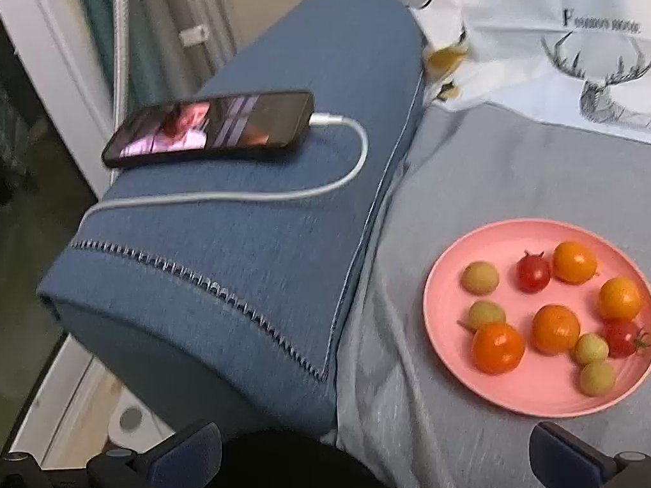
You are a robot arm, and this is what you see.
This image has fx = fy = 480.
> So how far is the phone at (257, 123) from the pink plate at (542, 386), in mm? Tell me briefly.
The Euclidean distance from the phone at (257, 123) to the pink plate at (542, 386) measures 282 mm.
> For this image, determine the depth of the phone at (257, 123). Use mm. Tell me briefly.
Looking through the camera, the phone at (257, 123) is about 310 mm away.
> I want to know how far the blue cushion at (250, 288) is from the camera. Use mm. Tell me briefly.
In camera coordinates, the blue cushion at (250, 288) has a depth of 267 mm.
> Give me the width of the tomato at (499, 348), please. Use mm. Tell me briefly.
The tomato at (499, 348) measures 40 mm across.
